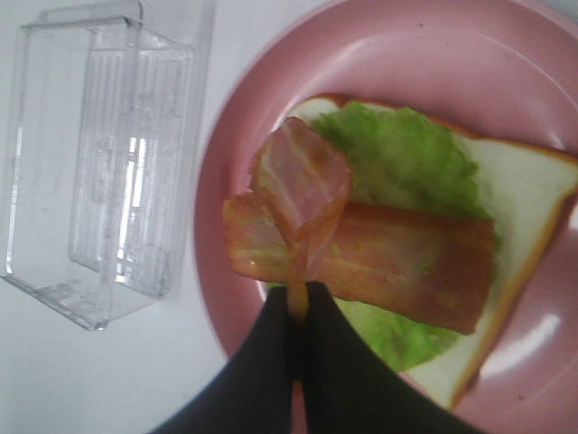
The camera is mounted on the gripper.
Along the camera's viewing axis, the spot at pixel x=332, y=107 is 20.7 cm out.
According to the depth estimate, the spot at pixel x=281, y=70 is 22.7 cm from the camera.
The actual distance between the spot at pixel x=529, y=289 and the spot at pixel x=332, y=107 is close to 11.1 cm.
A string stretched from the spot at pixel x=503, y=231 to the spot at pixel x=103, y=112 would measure 29.8 cm.
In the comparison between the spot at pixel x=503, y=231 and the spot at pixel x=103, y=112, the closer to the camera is the spot at pixel x=503, y=231.
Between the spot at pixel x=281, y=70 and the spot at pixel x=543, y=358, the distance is 17.0 cm.
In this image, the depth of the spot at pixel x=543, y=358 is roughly 17.5 cm.
